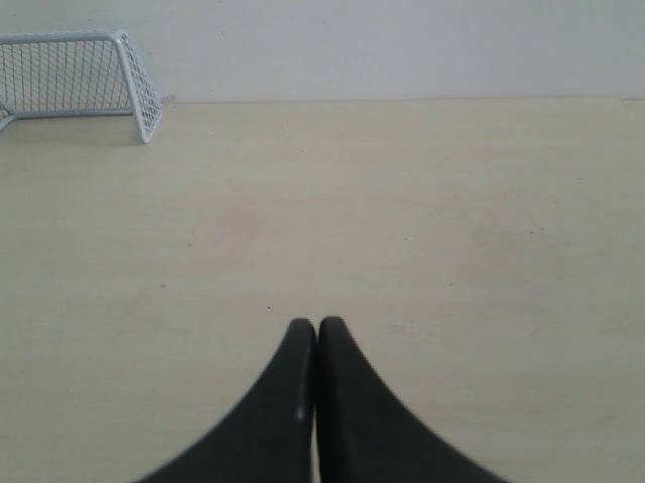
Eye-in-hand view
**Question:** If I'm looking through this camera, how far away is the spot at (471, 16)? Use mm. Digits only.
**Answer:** 586

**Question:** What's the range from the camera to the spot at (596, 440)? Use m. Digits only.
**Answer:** 0.275

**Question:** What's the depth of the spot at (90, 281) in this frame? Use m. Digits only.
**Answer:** 0.391

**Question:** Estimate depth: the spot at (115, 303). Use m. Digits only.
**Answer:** 0.370

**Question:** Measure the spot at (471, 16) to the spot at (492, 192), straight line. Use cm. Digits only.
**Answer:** 23.9

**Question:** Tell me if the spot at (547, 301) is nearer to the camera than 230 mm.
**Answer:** no

